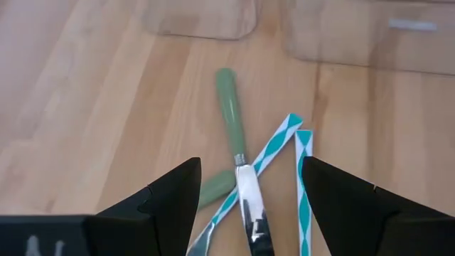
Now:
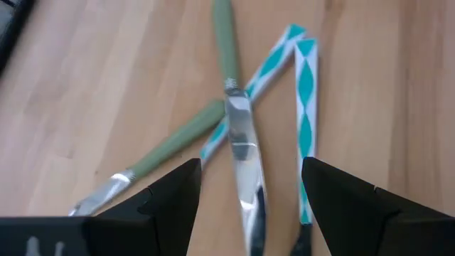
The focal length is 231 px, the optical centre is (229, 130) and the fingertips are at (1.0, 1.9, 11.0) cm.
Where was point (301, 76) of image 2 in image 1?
[300, 161]
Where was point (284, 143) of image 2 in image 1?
[285, 215]
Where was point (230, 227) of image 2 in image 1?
out of view
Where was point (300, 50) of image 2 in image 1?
[300, 140]
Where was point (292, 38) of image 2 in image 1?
[292, 126]
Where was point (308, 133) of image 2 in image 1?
[307, 209]
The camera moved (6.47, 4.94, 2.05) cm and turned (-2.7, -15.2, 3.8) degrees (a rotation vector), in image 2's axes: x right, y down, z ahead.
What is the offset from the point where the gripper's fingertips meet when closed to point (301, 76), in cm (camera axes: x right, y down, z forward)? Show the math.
Match in image 1: (300, 161)
Lens distortion: small
Without the rotation = (300, 161) rotated by (2.7, 15.2, -3.8) degrees = (376, 146)
Disparity in x = 376 - 301 = 75 px
Pixels from centre = 376 - 229 = 147 px
Depth = (focal length · move right - pixels from centre · move ahead) / disparity = (231 · 6.47 - 147 · 2.05) / 75 = (1494.57 - 301.35) / 75 = 1193.22 / 75 = 15.9 cm
Right of the camera = (x - centre x) · depth / focal length = (301 - 229) · 15.9 / 231 = 5.0 cm
Down from the camera = (y - centre y) · depth / focal length = (76 - 130) · 15.9 / 231 = -3.7 cm
From the fingertips = (right, down, depth) - fingertips = (5.0, -3.7, 15.9) - (1.0, 1.9, 11.0) = (4.0, -5.6, 4.9) cm
Would closing now pinch that exact spot? no
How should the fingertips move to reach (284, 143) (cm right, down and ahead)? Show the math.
Match in image 1: (285, 215)
Lens distortion: small
Without the rotation = (285, 215) rotated by (2.7, 15.2, -3.8) degrees = (360, 205)
Disparity in x = 360 - 284 = 76 px
Pixels from centre = 360 - 229 = 131 px
Depth = (focal length · move right - pixels from centre · move ahead) / disparity = (231 · 6.47 - 131 · 2.05) / 76 = (1494.57 - 268.55) / 76 = 1226.02 / 76 = 16.1 cm
Right of the camera = (x - centre x) · depth / focal length = (284 - 229) · 16.1 / 231 = 3.8 cm
Down from the camera = (y - centre y) · depth / focal length = (143 - 130) · 16.1 / 231 = 0.9 cm
From the fingertips = (right, down, depth) - fingertips = (3.8, 0.9, 16.1) - (1.0, 1.9, 11.0) = (2.8, -1.0, 5.1) cm
Would closing now pinch that exact spot? no
